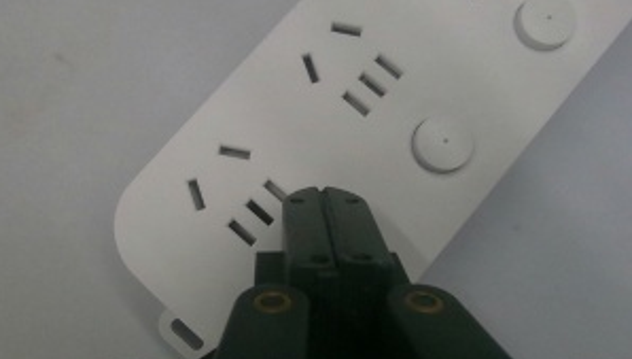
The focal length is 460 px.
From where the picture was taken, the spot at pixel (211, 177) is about 10.9 cm away.
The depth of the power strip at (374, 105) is 11.7 cm.
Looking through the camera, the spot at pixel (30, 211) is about 13.2 cm away.
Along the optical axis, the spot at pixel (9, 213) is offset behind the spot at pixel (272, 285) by 5.8 cm.
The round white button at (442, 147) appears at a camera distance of 11.5 cm.
